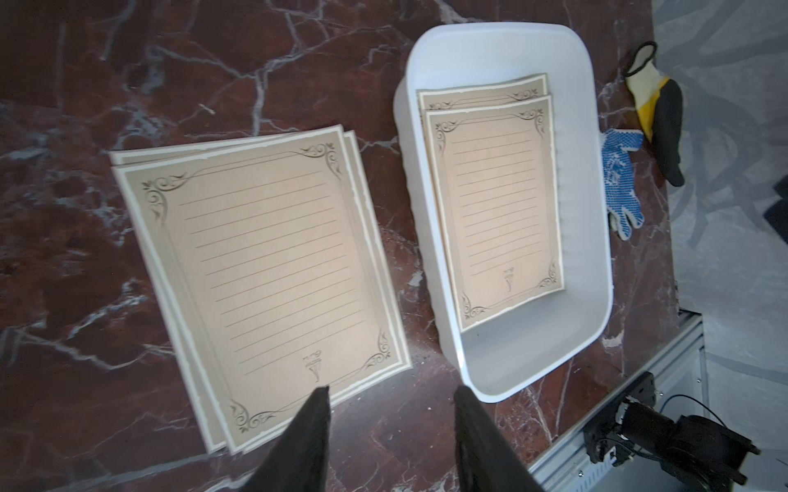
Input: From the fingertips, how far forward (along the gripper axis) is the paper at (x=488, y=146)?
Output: 306 millimetres.
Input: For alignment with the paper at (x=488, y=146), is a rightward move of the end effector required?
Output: Yes.
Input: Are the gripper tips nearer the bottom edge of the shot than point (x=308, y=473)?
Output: No.
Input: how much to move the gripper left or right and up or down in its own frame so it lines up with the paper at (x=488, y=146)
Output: Right: 124 millimetres, then up: 34 millimetres.
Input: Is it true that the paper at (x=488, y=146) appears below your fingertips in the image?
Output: No.
